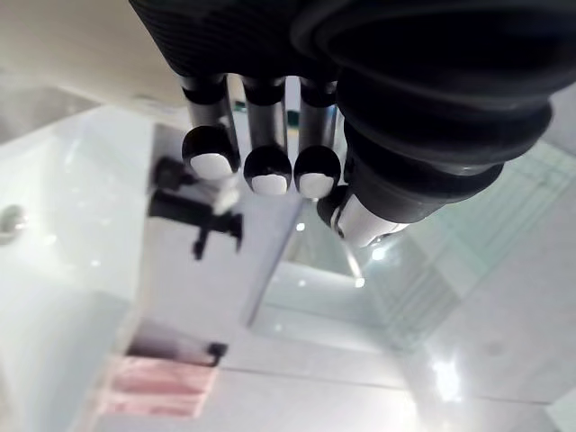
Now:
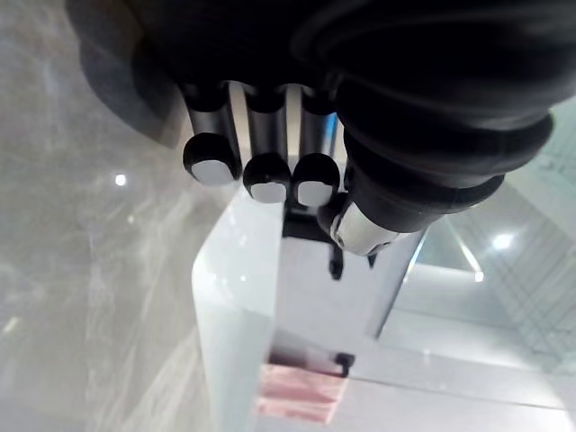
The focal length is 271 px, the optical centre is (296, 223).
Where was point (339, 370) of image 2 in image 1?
[211, 360]
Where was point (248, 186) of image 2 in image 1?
on the gripper
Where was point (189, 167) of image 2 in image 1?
on the gripper
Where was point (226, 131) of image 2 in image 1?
on the gripper
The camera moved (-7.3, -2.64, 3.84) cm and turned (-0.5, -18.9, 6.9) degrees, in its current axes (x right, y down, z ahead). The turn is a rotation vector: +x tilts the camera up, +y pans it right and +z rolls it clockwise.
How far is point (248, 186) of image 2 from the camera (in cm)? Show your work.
In image 1: it moves with the camera, so can't triangulate
Depth ≈ 10.7 cm
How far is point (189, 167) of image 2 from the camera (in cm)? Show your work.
In image 1: it moves with the camera, so can't triangulate
Depth ≈ 9.8 cm
